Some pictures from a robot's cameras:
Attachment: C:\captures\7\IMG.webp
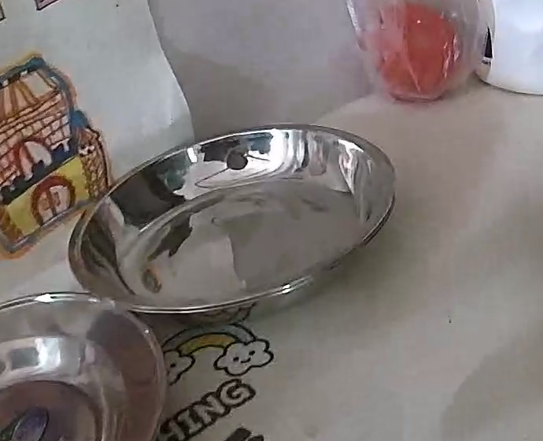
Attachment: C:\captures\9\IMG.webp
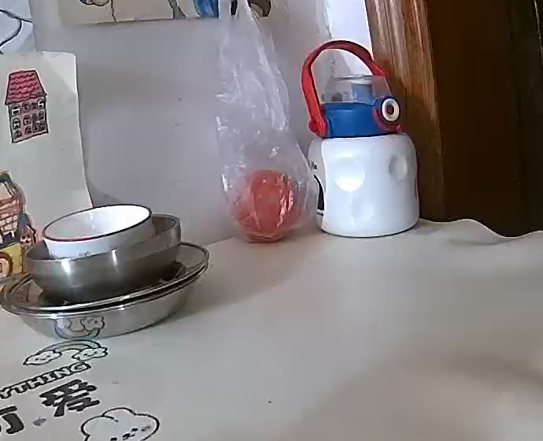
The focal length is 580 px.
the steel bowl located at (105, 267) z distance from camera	40.5cm
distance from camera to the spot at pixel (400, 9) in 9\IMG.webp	62.1cm
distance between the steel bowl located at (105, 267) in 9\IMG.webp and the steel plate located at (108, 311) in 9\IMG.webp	4.5cm
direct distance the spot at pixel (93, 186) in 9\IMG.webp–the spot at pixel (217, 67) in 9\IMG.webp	18.9cm
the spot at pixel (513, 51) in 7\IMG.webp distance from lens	38.8cm
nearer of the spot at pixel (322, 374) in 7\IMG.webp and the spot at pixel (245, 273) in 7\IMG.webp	the spot at pixel (322, 374) in 7\IMG.webp
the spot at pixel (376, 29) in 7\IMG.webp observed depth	39.1cm
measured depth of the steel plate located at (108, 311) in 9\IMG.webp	37.1cm
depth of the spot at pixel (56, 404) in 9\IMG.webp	30.8cm
